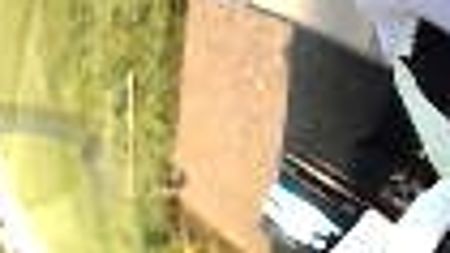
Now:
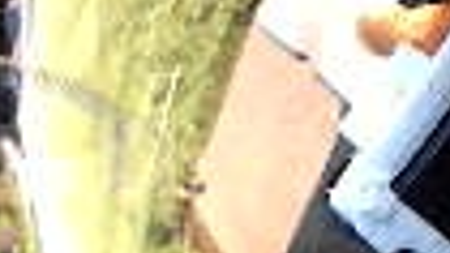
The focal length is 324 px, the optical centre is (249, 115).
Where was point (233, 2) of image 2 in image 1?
out of view
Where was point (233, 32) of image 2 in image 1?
[174, 22]
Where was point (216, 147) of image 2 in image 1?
[186, 131]
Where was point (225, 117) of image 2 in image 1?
[186, 100]
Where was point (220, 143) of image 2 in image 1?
[188, 125]
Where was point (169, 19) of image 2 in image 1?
[110, 32]
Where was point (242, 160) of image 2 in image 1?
[212, 137]
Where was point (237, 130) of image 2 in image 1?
[201, 111]
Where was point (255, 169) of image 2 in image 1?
[226, 140]
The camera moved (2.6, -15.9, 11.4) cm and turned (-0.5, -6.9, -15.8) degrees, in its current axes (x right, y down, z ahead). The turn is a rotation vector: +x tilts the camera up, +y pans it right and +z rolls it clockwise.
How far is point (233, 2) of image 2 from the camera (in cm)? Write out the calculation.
Match in image 1: out of view, so can't triangulate
Depth by eye ≈ 152.8 cm
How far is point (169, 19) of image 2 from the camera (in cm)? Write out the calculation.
Match in image 1: (110, 32)
Lens distortion: too large to triangulate
Depth by eye ≈ 209.1 cm
